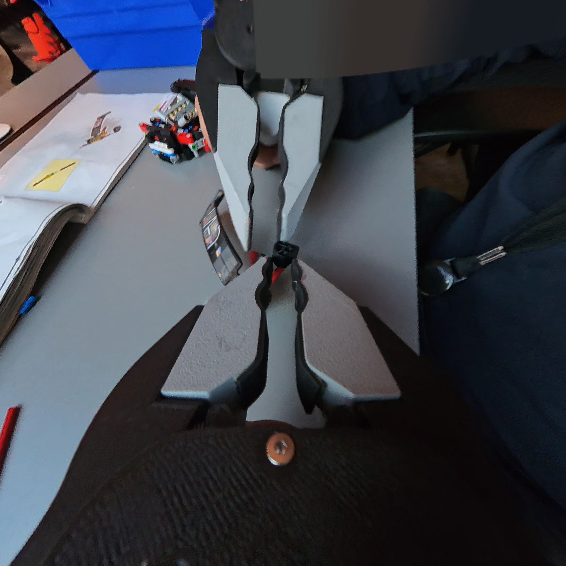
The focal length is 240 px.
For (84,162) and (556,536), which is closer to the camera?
(556,536)

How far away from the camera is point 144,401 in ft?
0.204

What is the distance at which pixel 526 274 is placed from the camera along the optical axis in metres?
0.159

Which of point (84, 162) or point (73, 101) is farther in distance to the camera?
point (73, 101)

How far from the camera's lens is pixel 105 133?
343 millimetres

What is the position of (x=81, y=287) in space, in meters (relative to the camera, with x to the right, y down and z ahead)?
(-0.184, 0.004, 0.217)

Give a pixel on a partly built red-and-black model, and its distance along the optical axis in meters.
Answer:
(174, 138), 0.273 meters

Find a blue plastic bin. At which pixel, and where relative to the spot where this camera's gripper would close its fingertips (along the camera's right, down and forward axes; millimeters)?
(128,30), offset (-262, -413, 251)

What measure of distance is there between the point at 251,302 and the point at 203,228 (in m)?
0.130

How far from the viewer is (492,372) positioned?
0.576ft

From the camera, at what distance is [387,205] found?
0.725 feet

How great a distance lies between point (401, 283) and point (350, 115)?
19.2 cm

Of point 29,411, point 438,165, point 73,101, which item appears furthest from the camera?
point 438,165

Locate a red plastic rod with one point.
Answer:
(277, 273)

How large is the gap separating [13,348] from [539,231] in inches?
15.60

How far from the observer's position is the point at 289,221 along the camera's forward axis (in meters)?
0.159

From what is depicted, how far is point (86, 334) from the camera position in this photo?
19.3 cm

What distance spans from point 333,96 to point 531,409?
24.1 cm

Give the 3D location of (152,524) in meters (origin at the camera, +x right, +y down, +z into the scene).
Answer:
(-0.022, 0.041, 0.040)

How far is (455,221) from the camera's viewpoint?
230 mm
